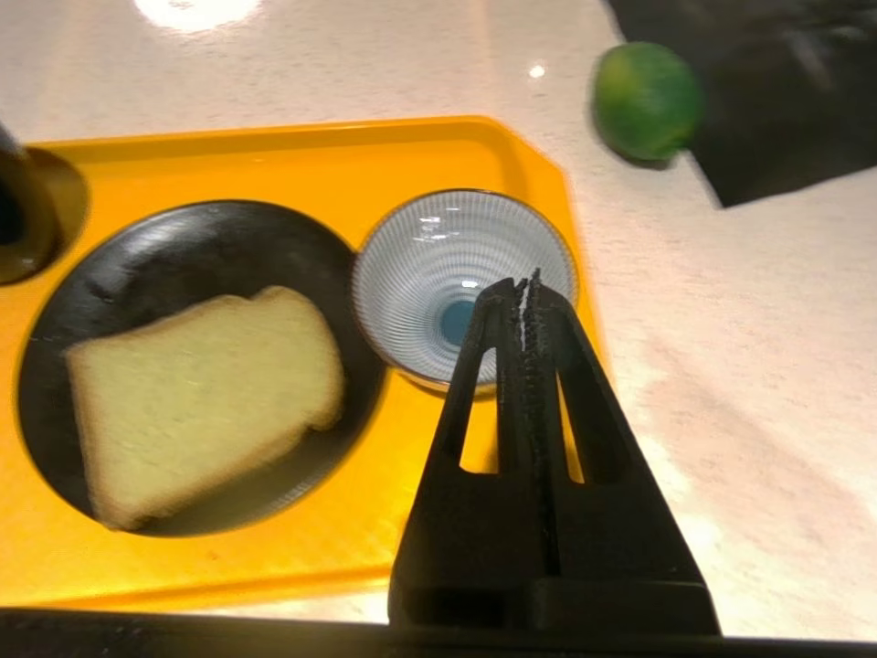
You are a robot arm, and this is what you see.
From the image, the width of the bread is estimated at 5.3 in.
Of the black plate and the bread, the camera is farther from the black plate.
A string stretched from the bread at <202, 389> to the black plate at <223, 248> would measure 3.8 in.
